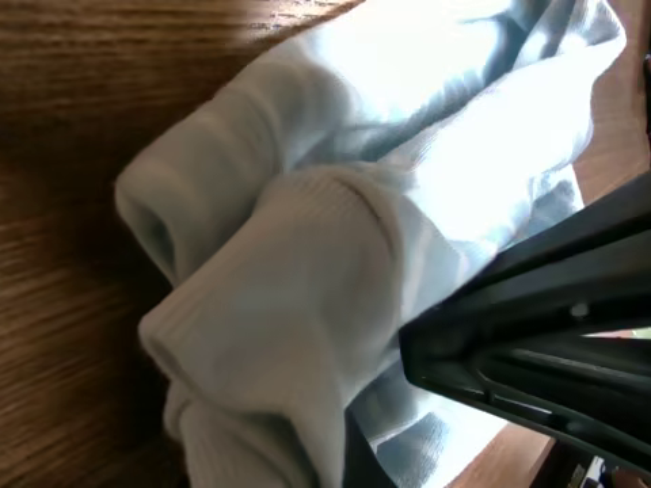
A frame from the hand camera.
the point at (585, 330) further from lens than the point at (453, 117)
Reply YES or NO.

NO.

Distance of the point at (223, 353) from the lens in inches?

2.5

Please identify which of the point at (551, 244) and the point at (404, 460) is nearest the camera.

point at (551, 244)

Is the point at (182, 190) less than 2 inches from the camera? Reply YES or NO.

NO.

Please tell me the depth of the point at (21, 274) as seen from the camera. In inches, please.

2.3

